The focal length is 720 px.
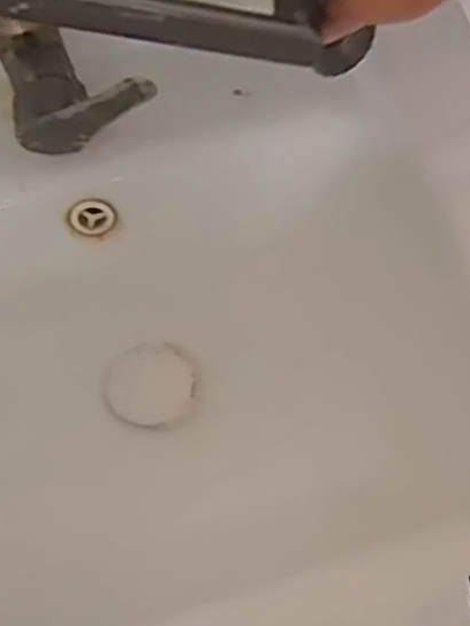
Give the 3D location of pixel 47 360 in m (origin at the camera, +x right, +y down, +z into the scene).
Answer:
(-0.134, 0.037, 0.550)

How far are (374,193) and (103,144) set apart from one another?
196 mm

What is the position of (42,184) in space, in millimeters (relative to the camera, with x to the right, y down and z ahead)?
(-132, -86, 547)

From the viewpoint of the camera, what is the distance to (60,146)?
48.3 cm

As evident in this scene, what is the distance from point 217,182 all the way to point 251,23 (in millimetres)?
158

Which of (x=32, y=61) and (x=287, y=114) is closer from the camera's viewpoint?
(x=32, y=61)

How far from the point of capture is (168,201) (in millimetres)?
565

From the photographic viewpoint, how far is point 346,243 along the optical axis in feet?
1.813

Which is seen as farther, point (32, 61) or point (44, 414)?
point (44, 414)

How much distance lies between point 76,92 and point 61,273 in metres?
0.132

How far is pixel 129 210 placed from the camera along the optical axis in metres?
0.563

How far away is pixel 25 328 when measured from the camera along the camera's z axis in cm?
54.6

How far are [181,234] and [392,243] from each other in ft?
0.520

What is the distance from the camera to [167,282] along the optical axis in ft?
1.882

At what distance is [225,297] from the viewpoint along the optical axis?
57.6 cm

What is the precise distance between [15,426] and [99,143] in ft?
0.685

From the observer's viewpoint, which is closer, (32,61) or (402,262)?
(32,61)

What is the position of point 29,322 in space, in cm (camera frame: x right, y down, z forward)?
(-14.5, 1.0, 54.7)

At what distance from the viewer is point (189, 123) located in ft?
1.813

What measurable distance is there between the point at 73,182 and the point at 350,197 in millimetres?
198

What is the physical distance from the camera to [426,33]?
19.38 inches
